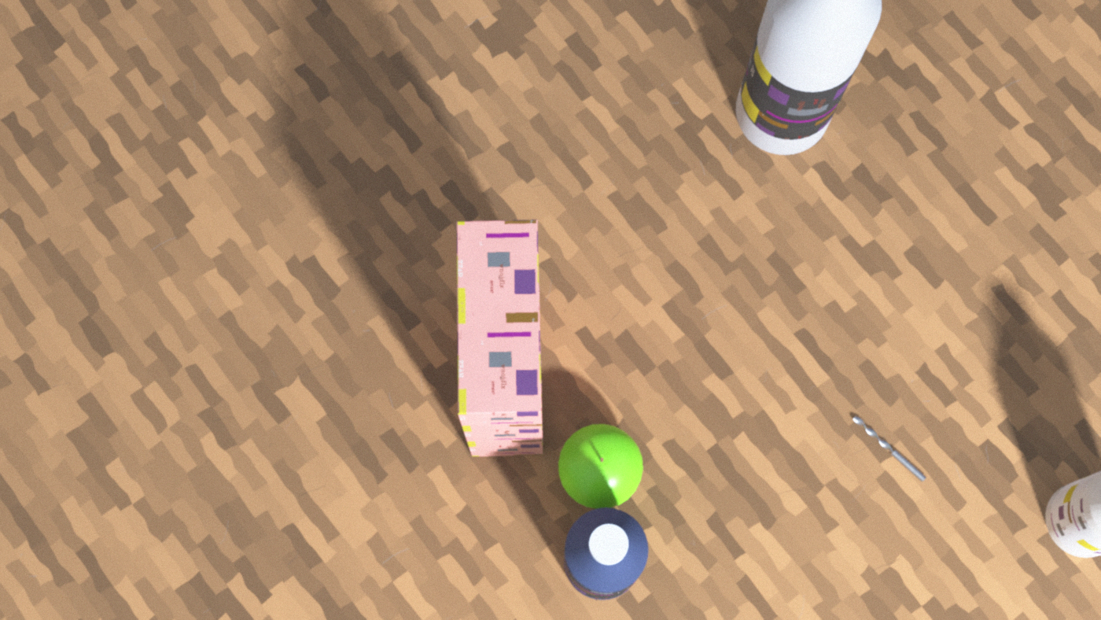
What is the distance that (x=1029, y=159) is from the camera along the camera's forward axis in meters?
1.435

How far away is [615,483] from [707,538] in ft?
0.362

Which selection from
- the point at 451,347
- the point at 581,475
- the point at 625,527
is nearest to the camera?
the point at 625,527

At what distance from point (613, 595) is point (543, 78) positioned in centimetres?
48.8

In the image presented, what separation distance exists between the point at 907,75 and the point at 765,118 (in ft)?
0.576

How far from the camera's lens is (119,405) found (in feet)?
4.527

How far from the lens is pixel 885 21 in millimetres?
1468

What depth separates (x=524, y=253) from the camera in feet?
3.898

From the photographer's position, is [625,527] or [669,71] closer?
[625,527]

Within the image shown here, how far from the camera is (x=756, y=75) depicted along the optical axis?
1.322m

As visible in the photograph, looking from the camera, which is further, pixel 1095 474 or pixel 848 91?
pixel 848 91

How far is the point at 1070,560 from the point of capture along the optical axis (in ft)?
4.419

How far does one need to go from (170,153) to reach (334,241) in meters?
0.177

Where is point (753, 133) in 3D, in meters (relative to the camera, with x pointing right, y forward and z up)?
(0.186, 1.419, 0.162)

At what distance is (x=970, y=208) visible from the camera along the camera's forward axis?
142.4cm

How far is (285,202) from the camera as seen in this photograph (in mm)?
1425

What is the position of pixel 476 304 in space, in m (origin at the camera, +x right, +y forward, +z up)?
(-0.056, 1.179, 0.004)
